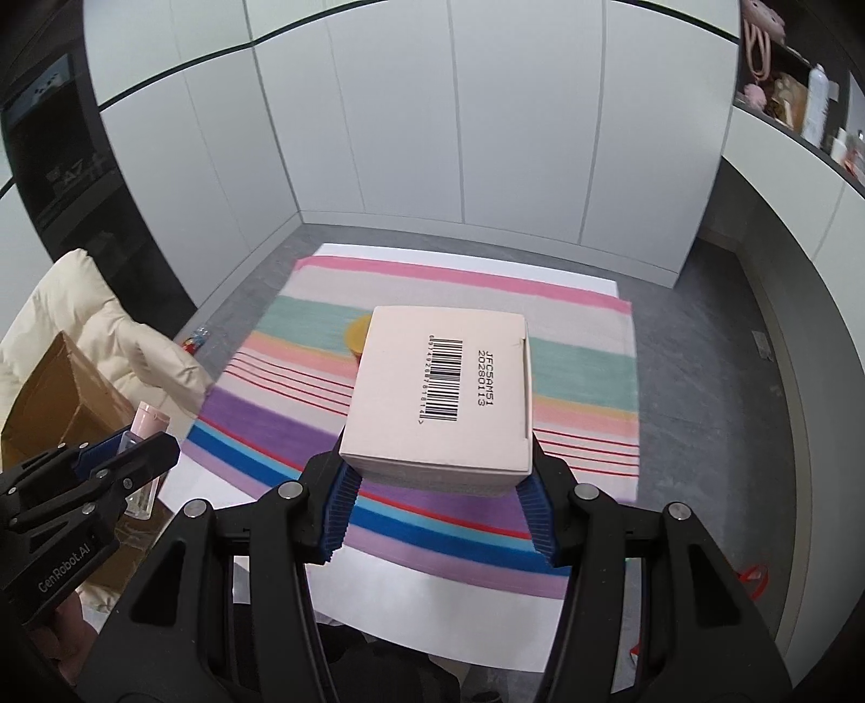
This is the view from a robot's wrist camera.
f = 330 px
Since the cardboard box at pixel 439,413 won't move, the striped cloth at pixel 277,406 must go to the right in the image to meet it.
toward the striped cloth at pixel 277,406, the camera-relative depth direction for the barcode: farther
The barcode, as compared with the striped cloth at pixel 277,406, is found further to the right in the image.
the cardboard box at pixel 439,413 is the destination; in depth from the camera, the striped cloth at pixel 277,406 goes closer
